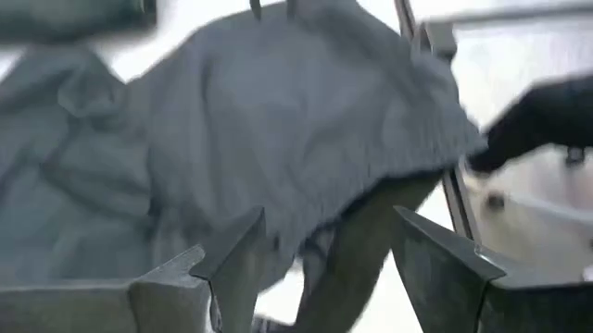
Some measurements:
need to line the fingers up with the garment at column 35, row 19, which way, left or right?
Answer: left
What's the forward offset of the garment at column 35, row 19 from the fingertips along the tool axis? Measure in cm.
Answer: 27.8 centimeters from the fingertips.
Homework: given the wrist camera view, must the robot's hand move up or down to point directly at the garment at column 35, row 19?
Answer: Go up.
